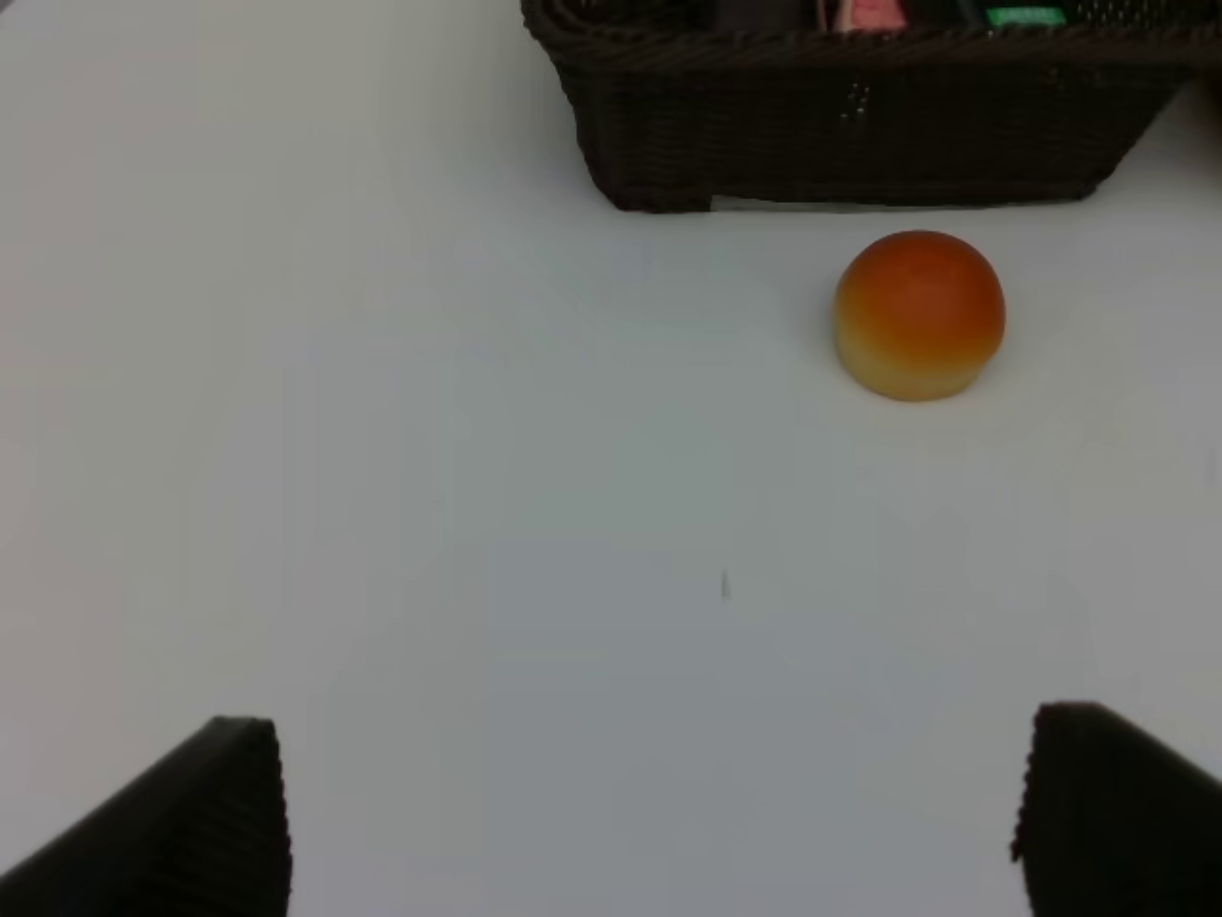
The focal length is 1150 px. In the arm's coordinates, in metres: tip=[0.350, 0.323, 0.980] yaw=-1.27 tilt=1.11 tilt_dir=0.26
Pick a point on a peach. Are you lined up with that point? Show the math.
Peach: at (919, 314)
Spot straight below the gripper: below the image
Error right in the image: about 0.126 m
Error up in the image: about 0.272 m
Image right, in the arm's axes = (cos(yaw), sin(yaw)) = (cos(-1.27), sin(-1.27)) = (0.296, -0.955)
Image up, in the arm's axes = (-sin(yaw), cos(yaw)) = (0.955, 0.296)
Move = error right * image right + error up * image up = 0.126 * (0.296, -0.955) + 0.272 * (0.955, 0.296) = (0.297, -0.040) m
New position = tip + move = (0.350, 0.323) + (0.297, -0.040) = (0.647, 0.283) m
Length of the move = sqrt(0.297^2 + (-0.040)^2) = 0.300 m
Lined up (within 0.02 m)? 0.300 >= 0.02, so no
